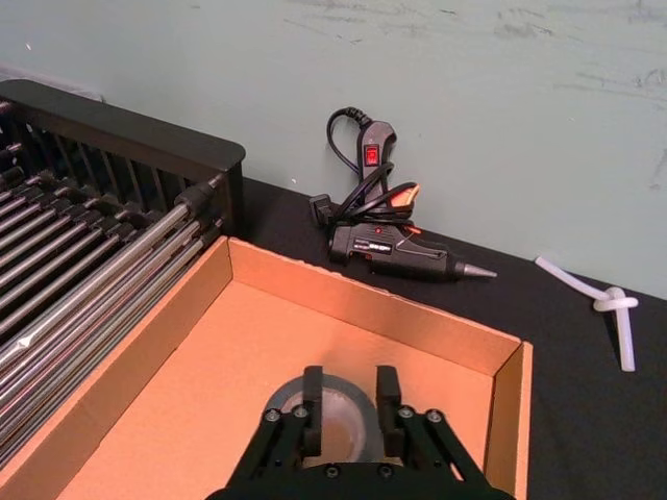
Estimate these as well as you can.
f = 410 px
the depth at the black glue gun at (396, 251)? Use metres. 0.298
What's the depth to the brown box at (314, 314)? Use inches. 11.0
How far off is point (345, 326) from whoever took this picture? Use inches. 10.8
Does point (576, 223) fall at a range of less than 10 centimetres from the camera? no
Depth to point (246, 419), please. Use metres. 0.223
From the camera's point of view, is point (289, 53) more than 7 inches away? yes
